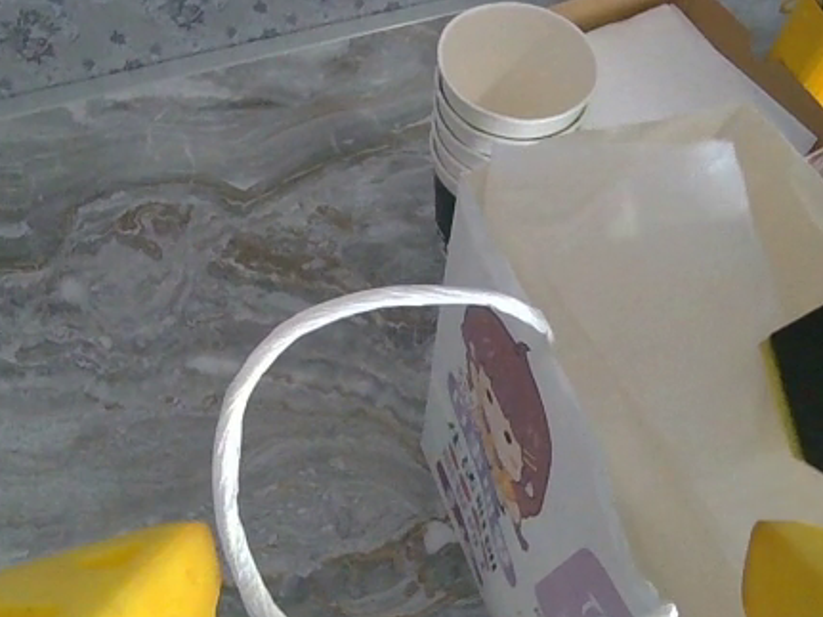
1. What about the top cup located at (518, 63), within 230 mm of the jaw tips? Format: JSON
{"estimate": false}
